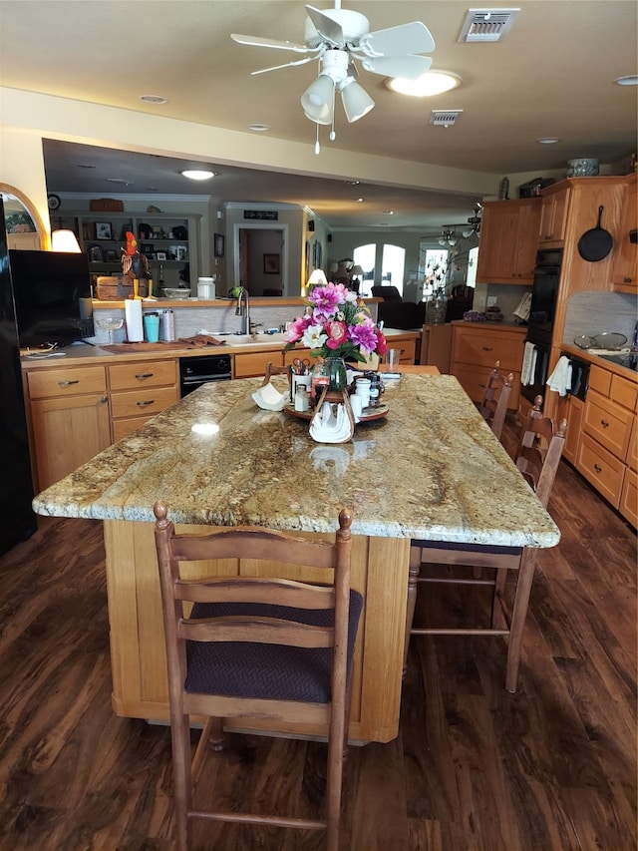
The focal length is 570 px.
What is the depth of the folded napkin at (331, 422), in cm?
200.4
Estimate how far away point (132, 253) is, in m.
4.48
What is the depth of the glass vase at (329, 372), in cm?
209.8
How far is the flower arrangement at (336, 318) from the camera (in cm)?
210.9
